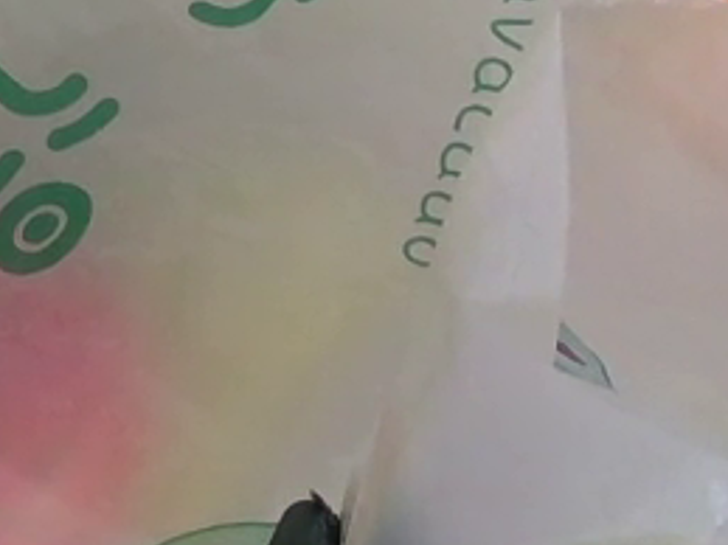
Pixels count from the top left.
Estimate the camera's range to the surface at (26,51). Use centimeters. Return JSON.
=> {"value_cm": 16.9}
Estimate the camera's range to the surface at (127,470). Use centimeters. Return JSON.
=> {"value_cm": 16.5}
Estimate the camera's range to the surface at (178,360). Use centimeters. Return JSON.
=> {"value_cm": 16.9}
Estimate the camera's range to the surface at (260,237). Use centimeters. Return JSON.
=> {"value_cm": 17.5}
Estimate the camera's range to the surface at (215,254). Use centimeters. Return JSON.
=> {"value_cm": 17.3}
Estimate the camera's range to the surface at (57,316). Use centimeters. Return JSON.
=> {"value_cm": 16.6}
